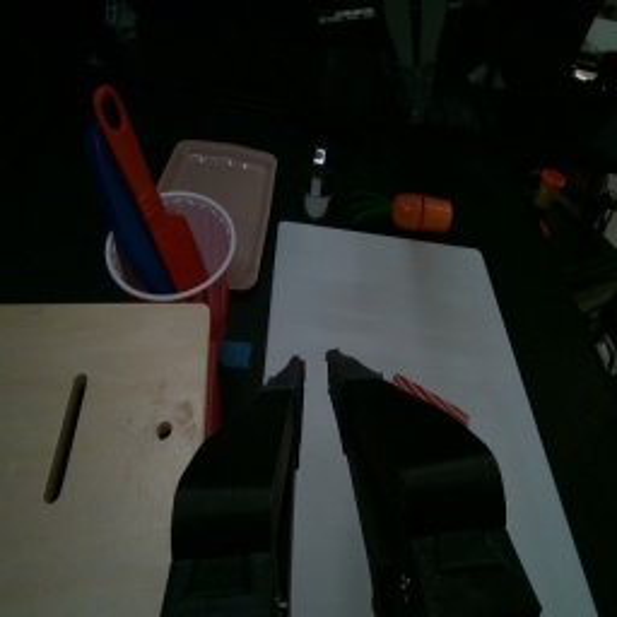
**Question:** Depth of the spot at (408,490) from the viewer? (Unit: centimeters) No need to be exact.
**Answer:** Roughly 7 cm.

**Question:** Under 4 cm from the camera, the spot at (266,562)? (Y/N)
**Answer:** N.

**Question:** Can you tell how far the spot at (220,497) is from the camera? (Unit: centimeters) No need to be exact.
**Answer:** Roughly 7 cm.

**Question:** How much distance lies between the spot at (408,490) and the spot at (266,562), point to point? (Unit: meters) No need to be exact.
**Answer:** Roughly 0.03 m.

